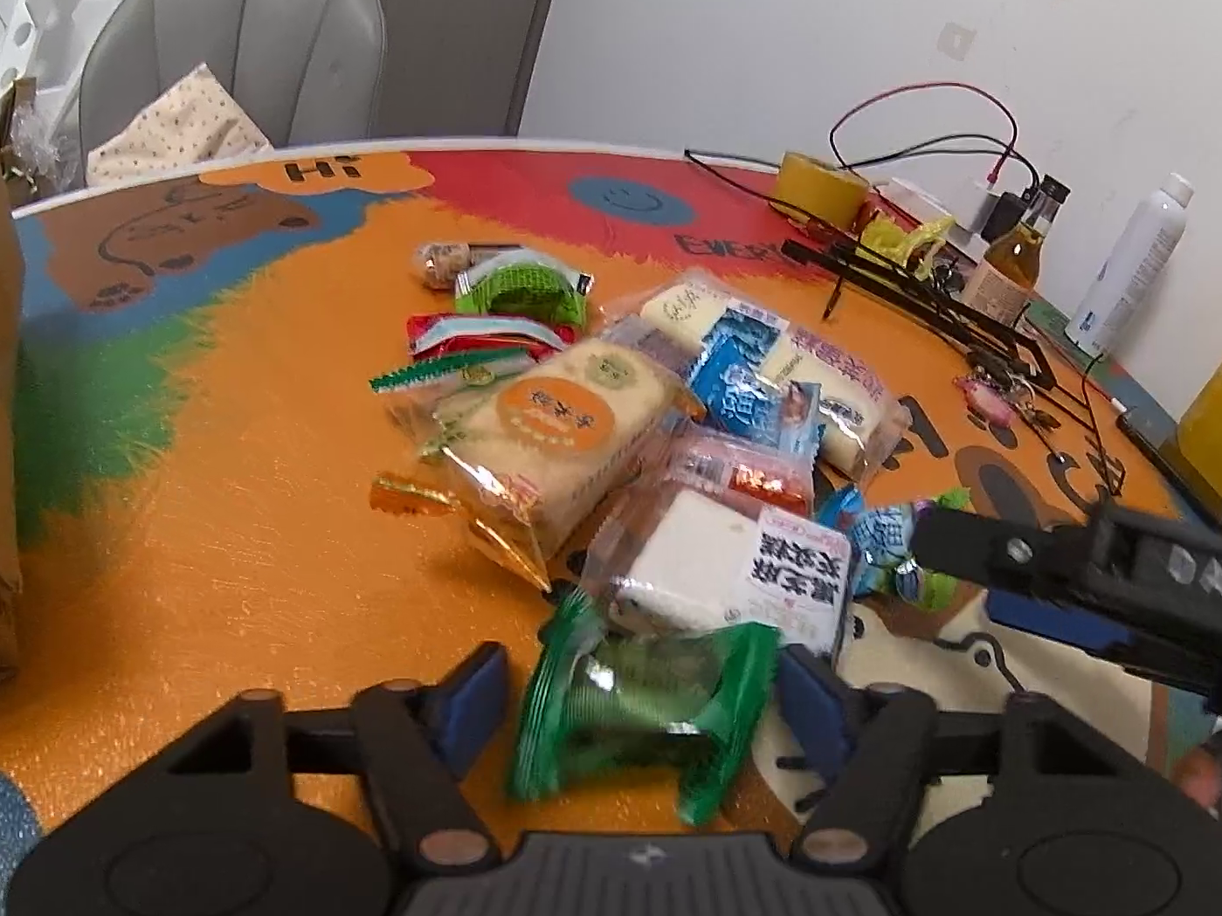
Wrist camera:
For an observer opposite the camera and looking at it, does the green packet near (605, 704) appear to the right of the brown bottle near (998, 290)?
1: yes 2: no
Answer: 1
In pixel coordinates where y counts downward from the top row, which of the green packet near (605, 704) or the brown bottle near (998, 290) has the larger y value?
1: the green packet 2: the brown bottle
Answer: 1
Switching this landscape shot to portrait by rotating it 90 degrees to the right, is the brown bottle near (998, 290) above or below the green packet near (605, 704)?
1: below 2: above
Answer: 1
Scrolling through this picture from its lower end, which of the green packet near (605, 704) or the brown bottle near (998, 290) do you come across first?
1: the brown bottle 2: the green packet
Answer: 2
